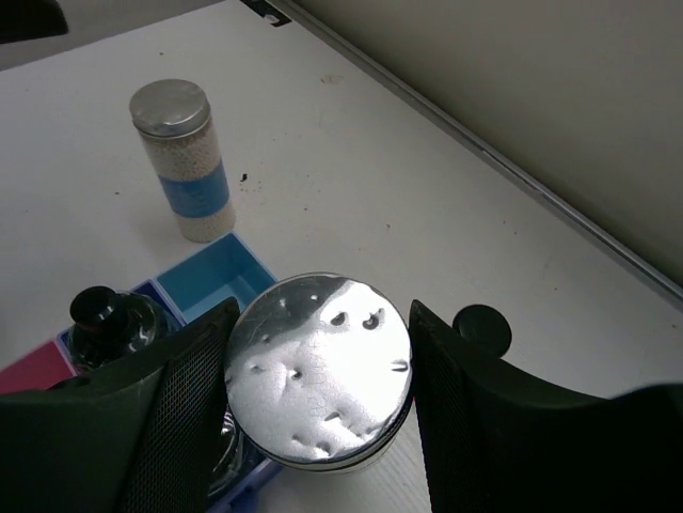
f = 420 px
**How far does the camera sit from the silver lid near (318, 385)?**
Roughly 11.7 centimetres from the viewpoint.

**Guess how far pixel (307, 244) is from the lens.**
Roughly 43.8 centimetres from the viewpoint.

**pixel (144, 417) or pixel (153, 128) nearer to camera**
It looks like pixel (144, 417) is nearer.

